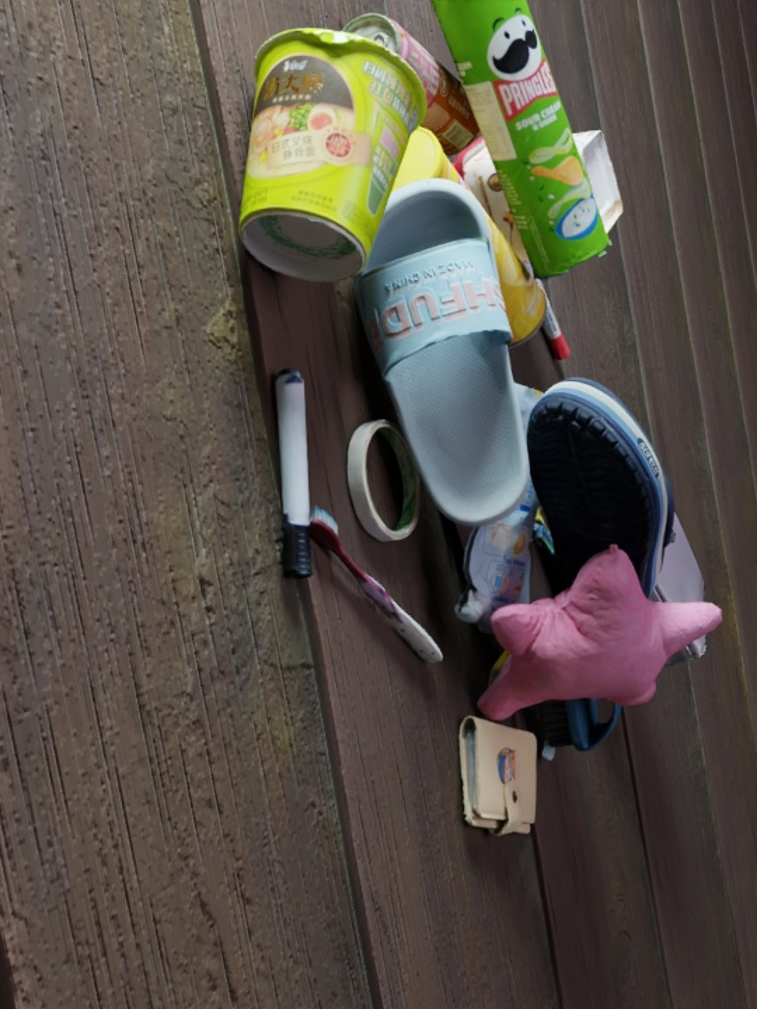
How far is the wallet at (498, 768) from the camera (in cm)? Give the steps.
Edge pixels: (497, 722), (497, 835)
Actual span ~ 8.9 cm
Span in pixels = 835 - 722 = 113 px
Focal length ~ 1290 px
Distance = focal length * actual span / span in pixels = 1290 * 8.9 / 113 = 101.6 cm
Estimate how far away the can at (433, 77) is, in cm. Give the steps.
Edge pixels: (366, 13), (474, 142)
Actual span ~ 12.9 cm
Span in pixels = sqrt((474 - 366)**2 + (142 - 13)**2) = 168 px
Distance = focal length * actual span / span in pixels = 1290 * 12.9 / 168 = 99.1 cm
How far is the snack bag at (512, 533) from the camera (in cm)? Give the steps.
Edge pixels: (520, 383), (485, 633)
Actual span ~ 19.4 cm
Span in pixels = sqrt((520 - 485)**2 + (633 - 383)**2) = 252 px
Distance = focal length * actual span / span in pixels = 1290 * 19.4 / 252 = 99.3 cm
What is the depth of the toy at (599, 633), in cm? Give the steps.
Edge pixels: (494, 720), (706, 602)
Actual span ~ 18.7 cm
Span in pixels = sqrt((706 - 494)**2 + (720 - 602)**2) = 243 px
Distance = focal length * actual span / span in pixels = 1290 * 18.7 / 243 = 99.3 cm
